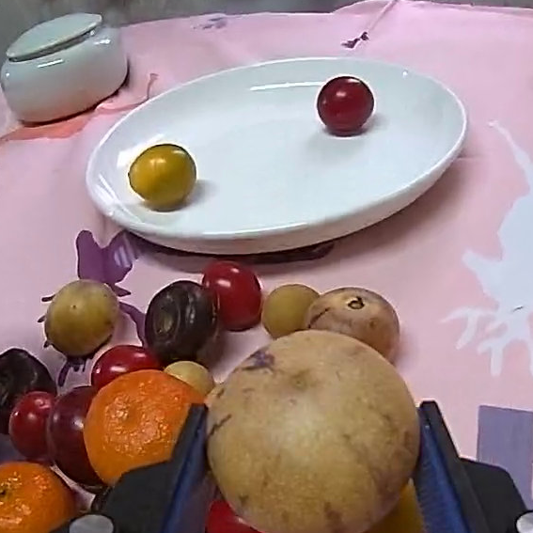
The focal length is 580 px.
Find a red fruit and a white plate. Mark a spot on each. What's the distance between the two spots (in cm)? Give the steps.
Red fruit: pixel (233, 284), depth: about 27.2 cm
White plate: pixel (280, 182), depth: about 37.0 cm
Difference in the image plane: about 6.5 cm
Depth difference = 37.0 - 27.2 = 9.8 cm
Distance = sqrt(difference in the image plane^2 + depth difference^2) = sqrt(6.5^2 + 9.8^2) = 11.8 cm
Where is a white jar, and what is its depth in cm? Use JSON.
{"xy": [67, 64], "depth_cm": 49.8}
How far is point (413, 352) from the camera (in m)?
0.253
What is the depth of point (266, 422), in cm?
9.7
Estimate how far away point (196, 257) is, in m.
0.325
